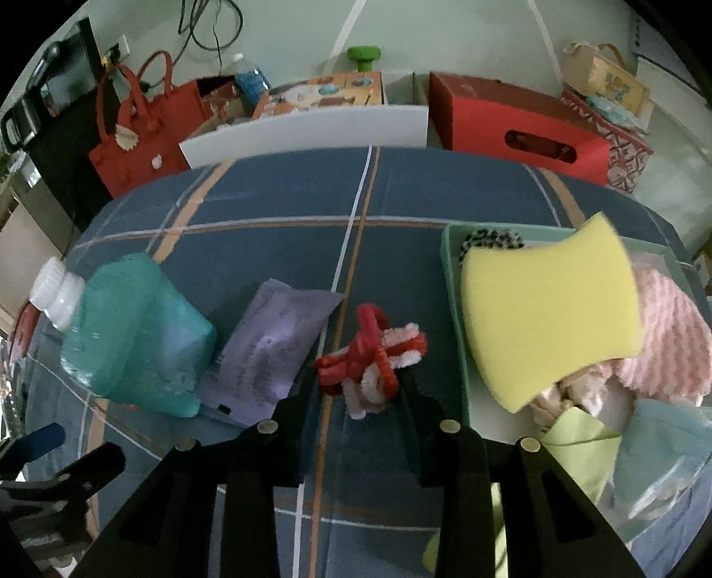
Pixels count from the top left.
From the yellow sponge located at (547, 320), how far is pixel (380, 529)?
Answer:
They're about 136 mm apart.
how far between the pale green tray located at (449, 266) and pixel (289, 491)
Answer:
roughly 164 mm
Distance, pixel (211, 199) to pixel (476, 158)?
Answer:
About 330 mm, straight-line.
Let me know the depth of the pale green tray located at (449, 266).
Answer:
The camera is 159 mm from the pale green tray located at (449, 266).
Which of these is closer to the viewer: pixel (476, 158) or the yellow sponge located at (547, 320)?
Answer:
The yellow sponge located at (547, 320) is in front.
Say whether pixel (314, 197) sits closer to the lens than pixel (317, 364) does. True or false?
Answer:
False.
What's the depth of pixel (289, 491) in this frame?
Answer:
Close to 128 mm.
